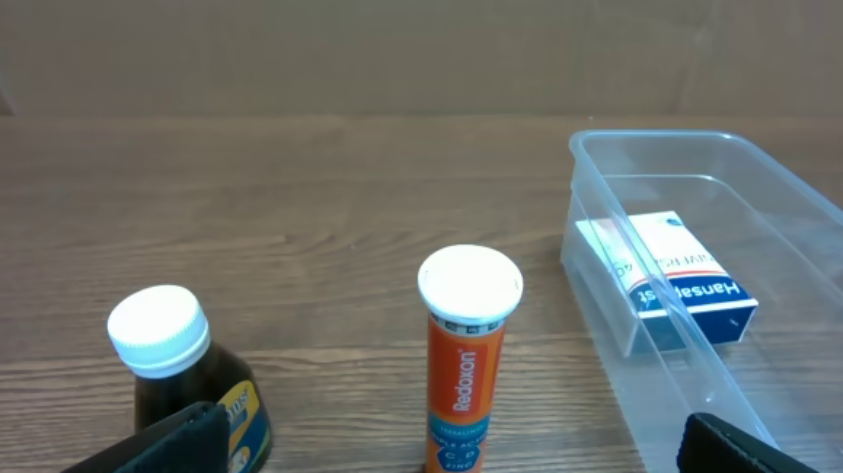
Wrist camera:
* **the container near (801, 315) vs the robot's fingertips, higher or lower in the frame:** Higher
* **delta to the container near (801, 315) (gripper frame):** Right by 22 centimeters, then down by 9 centimeters, then forward by 18 centimeters
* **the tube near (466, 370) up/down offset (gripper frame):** Down by 3 centimeters
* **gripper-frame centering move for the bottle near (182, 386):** Left by 10 centimeters, then down by 5 centimeters
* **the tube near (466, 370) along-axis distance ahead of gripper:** 5 centimeters
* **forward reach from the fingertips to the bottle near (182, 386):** 7 centimeters
